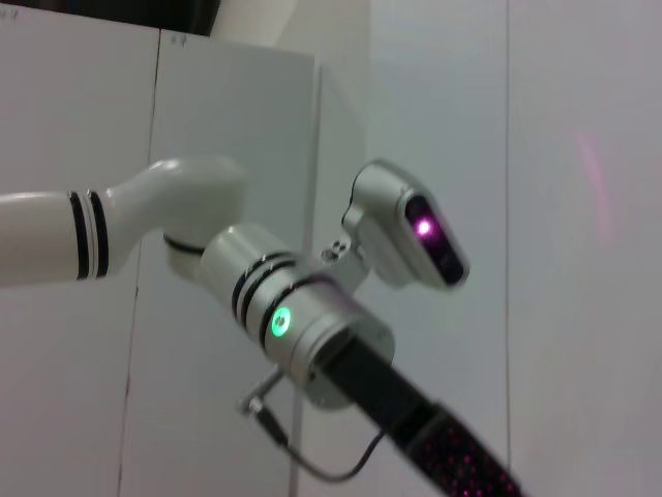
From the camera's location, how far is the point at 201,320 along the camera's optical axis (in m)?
1.152

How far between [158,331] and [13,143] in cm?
41.7

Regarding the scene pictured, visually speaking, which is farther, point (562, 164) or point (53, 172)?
point (53, 172)

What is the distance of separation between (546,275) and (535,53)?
19.7 cm

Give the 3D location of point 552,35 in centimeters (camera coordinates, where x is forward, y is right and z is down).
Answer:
(53.8, 18.3, -18.3)

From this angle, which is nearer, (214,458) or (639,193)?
(639,193)

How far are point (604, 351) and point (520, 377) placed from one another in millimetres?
108

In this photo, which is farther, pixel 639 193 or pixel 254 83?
pixel 254 83

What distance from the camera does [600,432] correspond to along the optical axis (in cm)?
48.9

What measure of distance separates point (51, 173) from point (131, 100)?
192 mm

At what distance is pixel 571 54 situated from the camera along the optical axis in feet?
1.696

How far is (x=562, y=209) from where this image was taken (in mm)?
543

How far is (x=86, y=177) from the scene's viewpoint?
3.685 ft

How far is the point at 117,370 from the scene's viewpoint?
1.121 metres

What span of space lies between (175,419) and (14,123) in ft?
1.963

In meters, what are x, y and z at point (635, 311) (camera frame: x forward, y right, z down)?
(0.464, 0.218, 0.044)

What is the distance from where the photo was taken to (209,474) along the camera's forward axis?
114.1 centimetres

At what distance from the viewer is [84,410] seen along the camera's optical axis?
1.106 metres

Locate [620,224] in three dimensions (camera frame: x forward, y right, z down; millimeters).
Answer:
(481, 215, -21)

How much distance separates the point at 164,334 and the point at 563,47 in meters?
0.854

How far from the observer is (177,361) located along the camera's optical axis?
1.140 meters
